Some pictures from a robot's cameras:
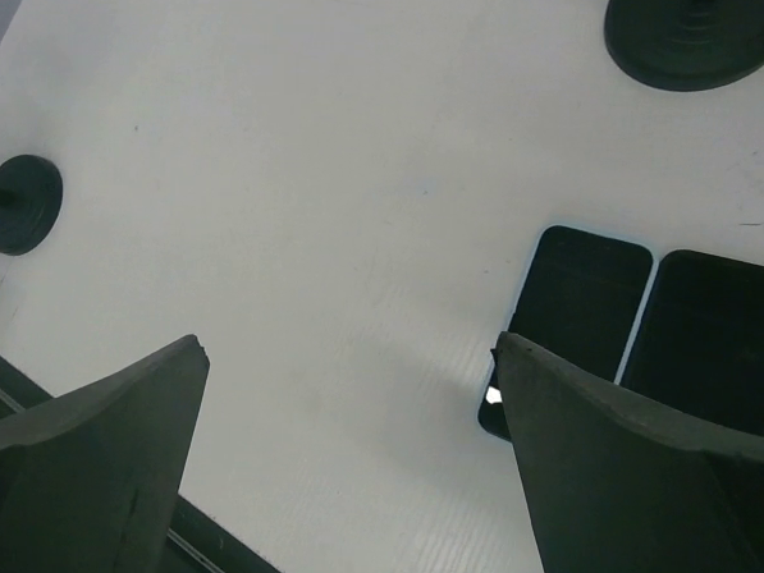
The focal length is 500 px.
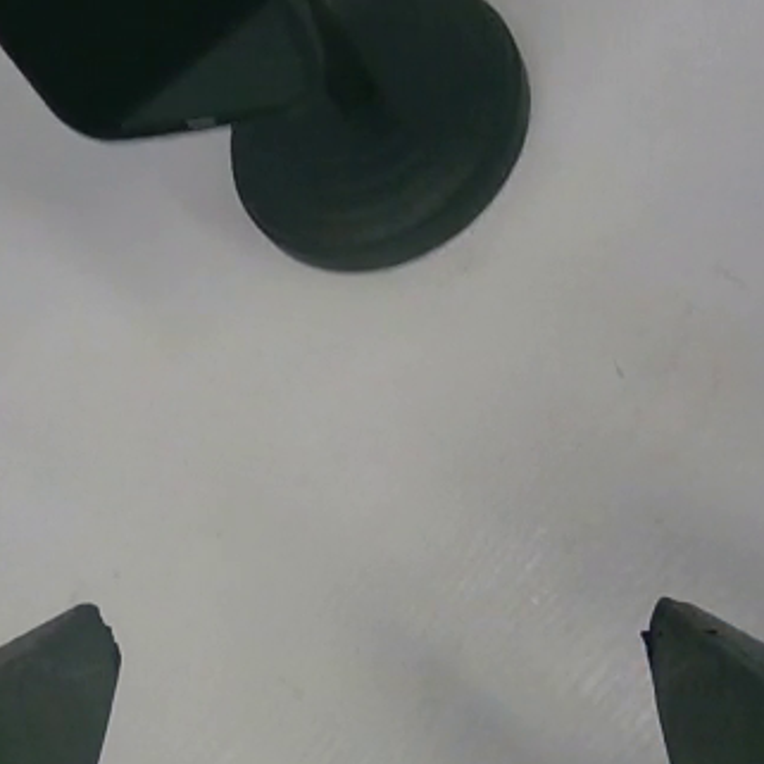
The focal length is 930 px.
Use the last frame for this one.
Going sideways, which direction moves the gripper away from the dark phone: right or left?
right

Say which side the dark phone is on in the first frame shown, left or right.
right

